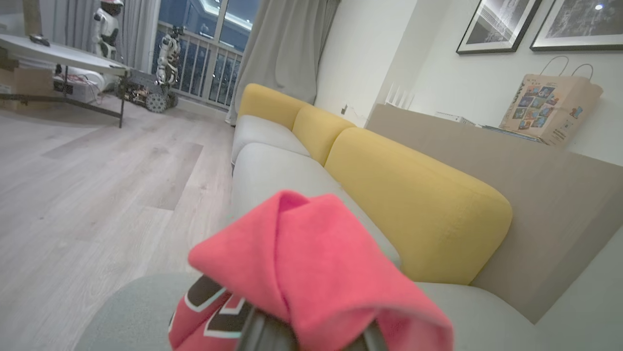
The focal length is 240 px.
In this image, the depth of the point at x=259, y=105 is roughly 2.69 m.
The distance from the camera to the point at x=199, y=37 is 3.21 m.
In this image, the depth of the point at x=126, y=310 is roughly 0.38 m.
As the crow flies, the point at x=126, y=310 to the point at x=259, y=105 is 2.54 m.
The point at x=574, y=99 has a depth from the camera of 0.87 m.
